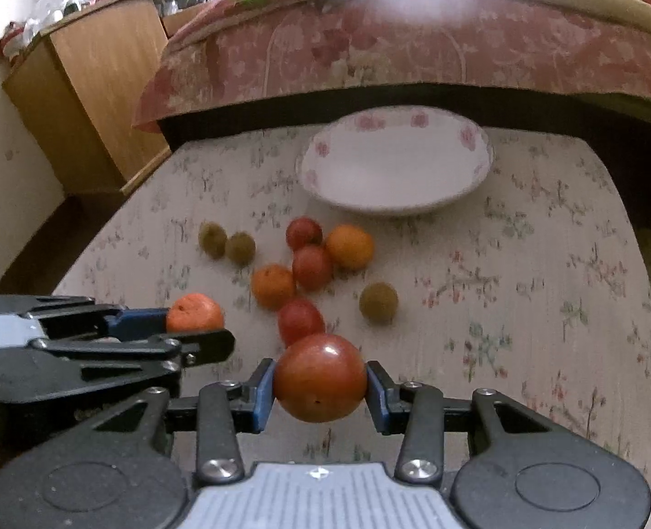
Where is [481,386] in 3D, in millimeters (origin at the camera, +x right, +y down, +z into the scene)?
(89, 68, 170)

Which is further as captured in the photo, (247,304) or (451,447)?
(247,304)

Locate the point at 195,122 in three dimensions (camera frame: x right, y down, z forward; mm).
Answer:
(-200, -223, 471)

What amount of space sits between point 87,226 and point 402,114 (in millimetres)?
1148

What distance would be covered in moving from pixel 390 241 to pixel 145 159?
2.771 feet

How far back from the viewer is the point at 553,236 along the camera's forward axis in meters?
0.22

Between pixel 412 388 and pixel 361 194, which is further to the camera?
pixel 361 194

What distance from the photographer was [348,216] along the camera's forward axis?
292mm

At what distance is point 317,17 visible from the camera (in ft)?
1.07

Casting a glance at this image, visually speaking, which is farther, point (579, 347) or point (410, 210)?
point (410, 210)

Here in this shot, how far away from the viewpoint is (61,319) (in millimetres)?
137

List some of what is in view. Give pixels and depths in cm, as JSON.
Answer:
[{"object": "red tomato", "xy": [319, 377], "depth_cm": 11.7}, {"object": "wooden cabinet", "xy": [96, 100], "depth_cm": 63.5}]

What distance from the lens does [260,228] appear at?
307 millimetres

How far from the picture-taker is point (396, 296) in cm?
20.7

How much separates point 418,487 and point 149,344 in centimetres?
12.2

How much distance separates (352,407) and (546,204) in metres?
0.25

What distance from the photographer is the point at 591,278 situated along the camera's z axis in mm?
190

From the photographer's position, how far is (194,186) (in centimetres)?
39.3
